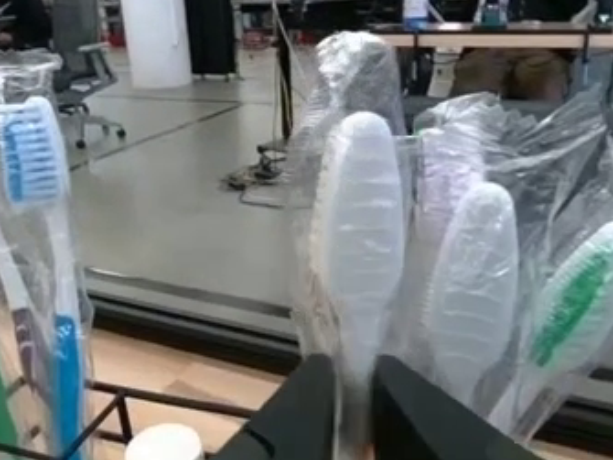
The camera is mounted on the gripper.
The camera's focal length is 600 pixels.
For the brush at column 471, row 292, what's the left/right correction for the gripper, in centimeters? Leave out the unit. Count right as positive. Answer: +1.8
